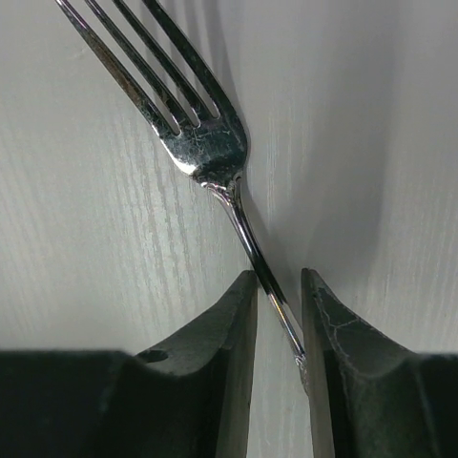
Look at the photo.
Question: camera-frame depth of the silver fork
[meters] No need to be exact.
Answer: 0.13 m.

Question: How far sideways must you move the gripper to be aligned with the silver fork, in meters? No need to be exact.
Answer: Left: 0.02 m.

